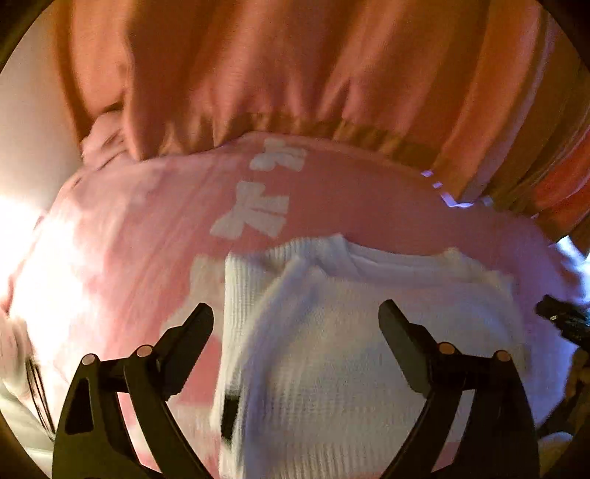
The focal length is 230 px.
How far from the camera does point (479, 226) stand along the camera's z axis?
35.6 cm

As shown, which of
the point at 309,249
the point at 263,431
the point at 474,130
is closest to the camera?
the point at 263,431

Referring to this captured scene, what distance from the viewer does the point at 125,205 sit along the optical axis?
0.276 m

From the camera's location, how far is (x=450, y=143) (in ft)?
1.191

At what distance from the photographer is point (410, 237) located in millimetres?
307

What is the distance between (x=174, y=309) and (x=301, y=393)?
0.504 feet

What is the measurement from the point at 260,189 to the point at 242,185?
28mm

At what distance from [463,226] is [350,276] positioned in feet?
0.924

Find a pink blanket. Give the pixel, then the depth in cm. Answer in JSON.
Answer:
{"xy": [332, 199], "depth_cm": 33.4}

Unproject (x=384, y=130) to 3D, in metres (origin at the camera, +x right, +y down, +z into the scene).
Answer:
(0.172, -0.216, 0.377)

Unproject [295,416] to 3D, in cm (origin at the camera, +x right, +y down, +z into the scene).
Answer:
(0.0, 15.4, 15.8)

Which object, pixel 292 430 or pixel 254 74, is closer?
pixel 292 430

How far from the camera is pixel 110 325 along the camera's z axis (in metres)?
0.182

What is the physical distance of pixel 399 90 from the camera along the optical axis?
0.959ft

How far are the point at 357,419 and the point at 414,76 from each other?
1.539 feet

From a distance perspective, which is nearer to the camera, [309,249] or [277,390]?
[277,390]

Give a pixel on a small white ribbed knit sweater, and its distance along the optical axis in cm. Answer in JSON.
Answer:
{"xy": [350, 332], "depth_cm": 21.2}

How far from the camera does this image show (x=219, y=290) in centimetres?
23.2

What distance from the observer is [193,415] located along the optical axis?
0.152 meters
